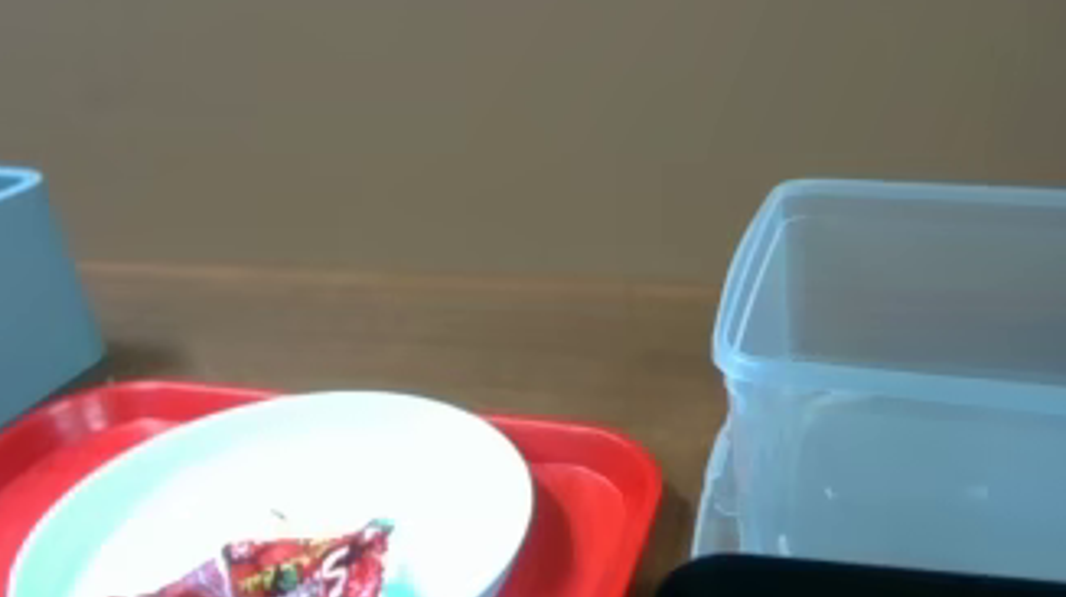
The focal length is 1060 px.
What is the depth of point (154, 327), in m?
0.596
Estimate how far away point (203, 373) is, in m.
0.546
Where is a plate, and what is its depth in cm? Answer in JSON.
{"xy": [317, 464], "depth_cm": 45.8}
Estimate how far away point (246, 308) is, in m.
0.621
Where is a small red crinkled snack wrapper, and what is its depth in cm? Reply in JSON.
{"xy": [278, 585], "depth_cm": 33.1}
